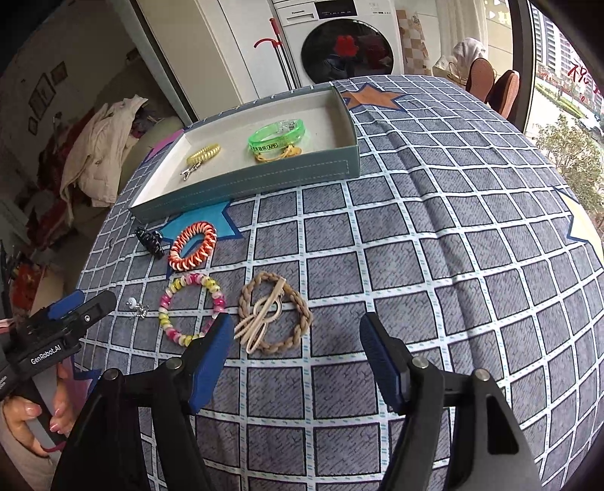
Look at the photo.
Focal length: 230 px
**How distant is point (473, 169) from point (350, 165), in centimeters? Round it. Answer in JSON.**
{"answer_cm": 14}

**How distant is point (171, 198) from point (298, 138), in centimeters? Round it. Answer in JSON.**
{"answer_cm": 16}

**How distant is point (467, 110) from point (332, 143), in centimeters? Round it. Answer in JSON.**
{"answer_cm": 26}

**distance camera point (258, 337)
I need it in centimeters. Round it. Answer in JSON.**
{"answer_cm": 14}

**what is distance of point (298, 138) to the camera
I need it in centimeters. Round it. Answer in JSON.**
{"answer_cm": 25}

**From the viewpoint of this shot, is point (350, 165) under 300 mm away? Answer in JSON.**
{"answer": true}

